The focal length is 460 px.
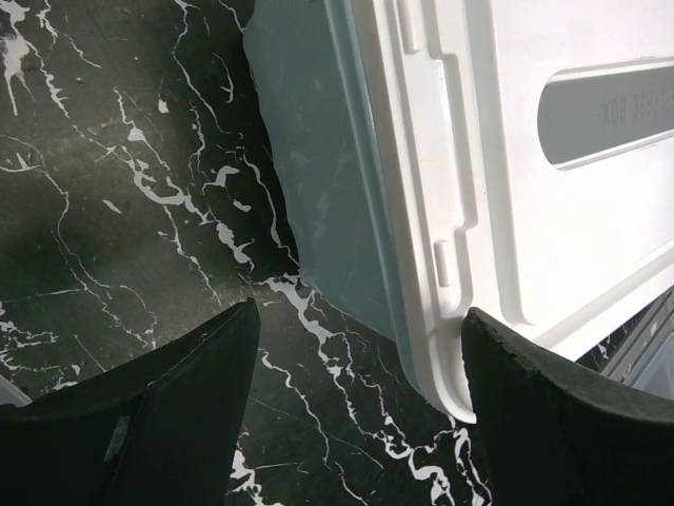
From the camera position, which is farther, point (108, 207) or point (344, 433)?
point (344, 433)

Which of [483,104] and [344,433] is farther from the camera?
[344,433]

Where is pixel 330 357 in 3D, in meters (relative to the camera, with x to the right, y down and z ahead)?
(-0.004, 0.073, 0.318)

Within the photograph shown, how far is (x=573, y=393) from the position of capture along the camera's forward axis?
0.07m

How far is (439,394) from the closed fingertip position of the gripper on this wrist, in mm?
43

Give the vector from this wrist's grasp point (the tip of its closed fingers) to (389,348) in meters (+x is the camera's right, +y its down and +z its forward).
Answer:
(0.034, 0.053, 0.196)

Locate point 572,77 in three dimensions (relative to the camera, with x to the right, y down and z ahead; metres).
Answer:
(0.095, -0.071, 0.177)

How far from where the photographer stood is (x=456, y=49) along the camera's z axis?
0.441ft

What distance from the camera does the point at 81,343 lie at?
9.45 inches

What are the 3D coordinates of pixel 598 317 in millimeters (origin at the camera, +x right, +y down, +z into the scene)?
(121, 30, 203)

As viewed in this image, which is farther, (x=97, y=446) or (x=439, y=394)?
(x=439, y=394)

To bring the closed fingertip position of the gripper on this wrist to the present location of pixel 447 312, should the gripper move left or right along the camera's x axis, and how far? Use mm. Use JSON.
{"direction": "right", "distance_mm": 30}

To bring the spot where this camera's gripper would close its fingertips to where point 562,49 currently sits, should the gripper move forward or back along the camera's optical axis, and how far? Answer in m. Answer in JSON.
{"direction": "forward", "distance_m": 0.022}

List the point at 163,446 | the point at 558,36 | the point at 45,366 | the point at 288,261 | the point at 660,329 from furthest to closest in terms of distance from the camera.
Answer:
1. the point at 660,329
2. the point at 288,261
3. the point at 45,366
4. the point at 558,36
5. the point at 163,446

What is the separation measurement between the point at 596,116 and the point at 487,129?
2.86 inches

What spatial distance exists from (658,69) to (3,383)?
1.145 ft

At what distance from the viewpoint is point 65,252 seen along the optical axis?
0.23 m

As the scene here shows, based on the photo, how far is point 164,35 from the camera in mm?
246

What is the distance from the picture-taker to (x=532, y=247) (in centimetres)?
17.4

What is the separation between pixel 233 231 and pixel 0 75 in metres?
0.13

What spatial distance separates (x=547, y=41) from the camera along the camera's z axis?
16.5cm

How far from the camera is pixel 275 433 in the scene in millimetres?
303

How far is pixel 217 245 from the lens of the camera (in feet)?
0.89

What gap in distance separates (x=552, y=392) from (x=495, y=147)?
0.339ft

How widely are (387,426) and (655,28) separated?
0.995 ft

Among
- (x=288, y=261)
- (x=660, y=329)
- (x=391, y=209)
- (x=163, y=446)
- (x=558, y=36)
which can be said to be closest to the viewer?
(x=163, y=446)

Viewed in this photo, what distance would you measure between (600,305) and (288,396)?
19.8 cm
